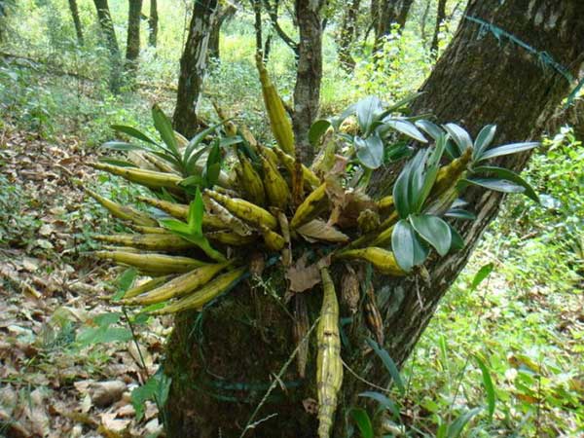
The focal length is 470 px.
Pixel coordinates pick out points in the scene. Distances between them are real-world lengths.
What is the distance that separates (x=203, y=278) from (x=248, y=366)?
10.4 inches

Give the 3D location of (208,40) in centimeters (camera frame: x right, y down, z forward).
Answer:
(-76, -162, 428)

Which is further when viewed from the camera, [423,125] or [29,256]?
[29,256]

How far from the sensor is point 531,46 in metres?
1.26

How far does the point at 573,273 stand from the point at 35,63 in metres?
7.01

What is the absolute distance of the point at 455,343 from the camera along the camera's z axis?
7.68 feet

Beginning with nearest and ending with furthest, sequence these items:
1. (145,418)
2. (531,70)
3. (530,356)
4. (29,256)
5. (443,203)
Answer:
(443,203), (531,70), (145,418), (530,356), (29,256)

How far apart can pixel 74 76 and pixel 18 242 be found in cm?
513

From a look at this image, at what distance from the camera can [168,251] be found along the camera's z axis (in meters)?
1.20

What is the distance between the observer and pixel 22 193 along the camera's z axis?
10.4 feet

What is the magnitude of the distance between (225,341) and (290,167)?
48 centimetres

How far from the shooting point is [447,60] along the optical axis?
1.38 metres

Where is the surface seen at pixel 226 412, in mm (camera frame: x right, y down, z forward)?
(-175, 514, 1252)

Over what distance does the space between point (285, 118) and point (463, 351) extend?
1.68 m

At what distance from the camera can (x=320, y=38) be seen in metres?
2.44

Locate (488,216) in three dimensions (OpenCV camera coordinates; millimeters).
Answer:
(587, -7, 1408)

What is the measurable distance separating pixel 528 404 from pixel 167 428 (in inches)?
54.5

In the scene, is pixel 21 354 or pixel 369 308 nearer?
pixel 369 308

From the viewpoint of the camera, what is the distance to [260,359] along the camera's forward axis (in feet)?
3.92

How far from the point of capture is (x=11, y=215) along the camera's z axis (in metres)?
2.85

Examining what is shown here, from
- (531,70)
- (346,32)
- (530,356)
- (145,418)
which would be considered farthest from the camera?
(346,32)

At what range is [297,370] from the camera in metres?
1.16

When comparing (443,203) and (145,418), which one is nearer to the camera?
(443,203)
